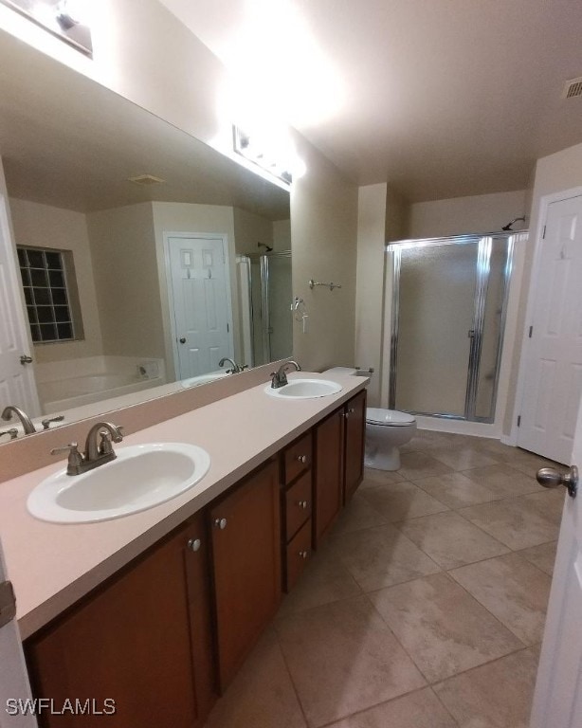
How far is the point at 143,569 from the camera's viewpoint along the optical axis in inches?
28.9

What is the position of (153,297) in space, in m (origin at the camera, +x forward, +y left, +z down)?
(1.41, 0.57, -0.27)

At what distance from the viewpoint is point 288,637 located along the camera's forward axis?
54.0 inches

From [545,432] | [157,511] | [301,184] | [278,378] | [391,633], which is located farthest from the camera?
[545,432]

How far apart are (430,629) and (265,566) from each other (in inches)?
30.3

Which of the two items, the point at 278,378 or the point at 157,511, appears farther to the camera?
the point at 278,378

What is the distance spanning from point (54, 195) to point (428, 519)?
2.37m

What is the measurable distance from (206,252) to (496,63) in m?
1.59

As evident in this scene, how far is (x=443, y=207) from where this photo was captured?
362 cm

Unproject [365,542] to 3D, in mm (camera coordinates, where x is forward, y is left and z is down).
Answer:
(1884, -408, 979)

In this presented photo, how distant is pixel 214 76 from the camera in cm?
152

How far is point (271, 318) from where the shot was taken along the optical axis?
2.14 meters

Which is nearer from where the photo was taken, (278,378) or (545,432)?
(278,378)

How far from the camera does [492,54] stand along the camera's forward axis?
1518 mm

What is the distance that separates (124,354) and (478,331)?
3.17 metres

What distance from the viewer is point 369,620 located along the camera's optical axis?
4.71ft

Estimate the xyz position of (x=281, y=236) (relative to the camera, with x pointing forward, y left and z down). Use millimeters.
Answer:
(2148, 62, -797)

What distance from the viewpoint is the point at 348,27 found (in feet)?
4.50

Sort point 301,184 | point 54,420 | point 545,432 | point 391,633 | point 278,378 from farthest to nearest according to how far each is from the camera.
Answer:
point 545,432
point 301,184
point 278,378
point 391,633
point 54,420

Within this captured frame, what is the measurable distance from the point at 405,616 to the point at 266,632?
583mm

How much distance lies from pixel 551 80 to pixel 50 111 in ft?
7.18

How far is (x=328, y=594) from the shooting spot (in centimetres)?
156
